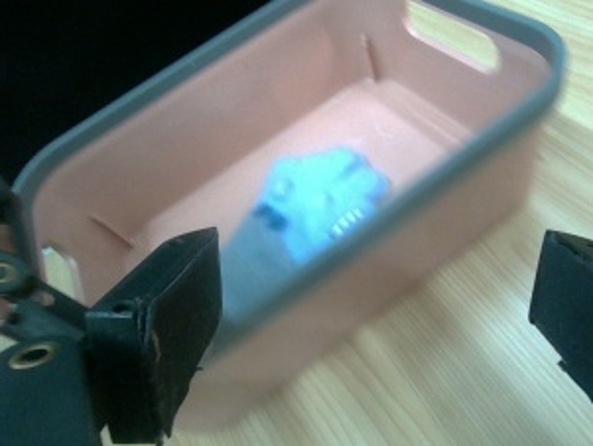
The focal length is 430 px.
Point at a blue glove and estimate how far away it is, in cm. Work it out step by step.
Pixel: (316, 202)
Edge pixels: (274, 232), (361, 154)
Size in pixels = √((361 - 274)² + (232 - 154)²) = 117 px
Physical size ≈ 7.6 cm
Depth = focal length × physical size / size in pixels = 430 × 7.6 / 117 = 27.9 cm
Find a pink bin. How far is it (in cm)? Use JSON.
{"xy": [467, 186], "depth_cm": 19.2}
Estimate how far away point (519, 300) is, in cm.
21.8
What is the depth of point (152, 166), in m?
0.302
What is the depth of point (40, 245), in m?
0.239
